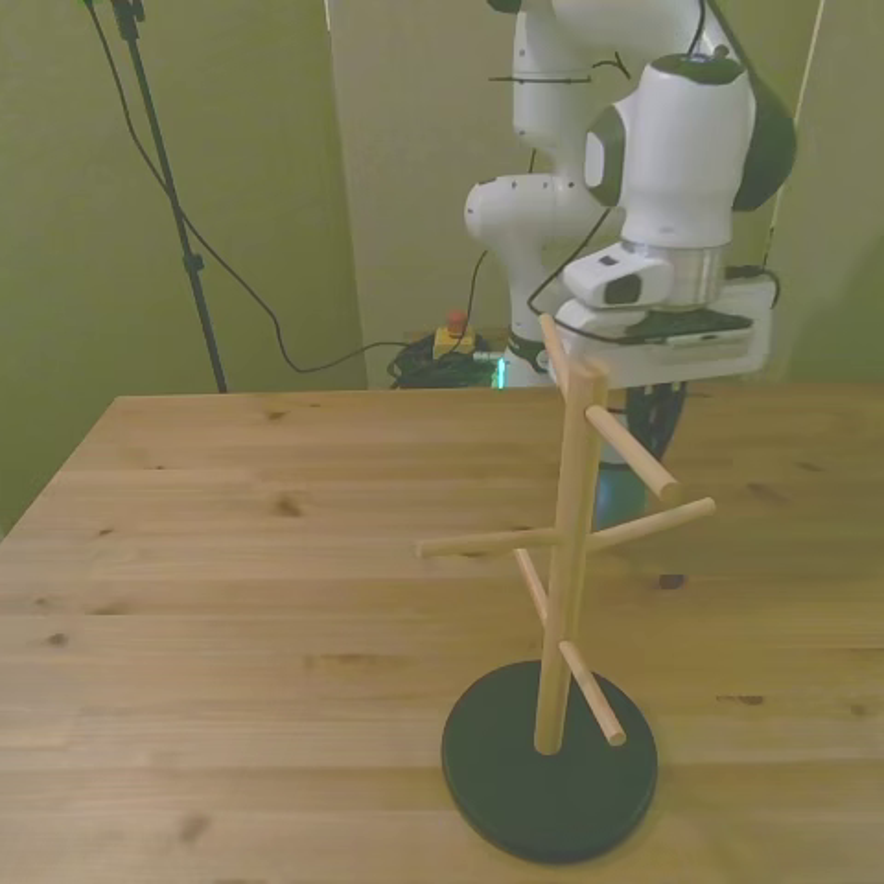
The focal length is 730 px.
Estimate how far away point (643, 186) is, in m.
0.558
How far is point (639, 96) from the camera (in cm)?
54.8
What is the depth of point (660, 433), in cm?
67.5
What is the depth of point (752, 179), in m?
0.624
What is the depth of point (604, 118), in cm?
61.5
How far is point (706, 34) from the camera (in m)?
0.679
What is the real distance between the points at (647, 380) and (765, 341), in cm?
11.2
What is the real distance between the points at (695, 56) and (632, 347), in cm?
22.3
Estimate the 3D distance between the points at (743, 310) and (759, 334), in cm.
3.1
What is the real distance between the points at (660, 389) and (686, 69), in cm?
25.7
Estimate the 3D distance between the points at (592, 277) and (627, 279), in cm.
2.8
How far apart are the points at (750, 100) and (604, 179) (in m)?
0.150
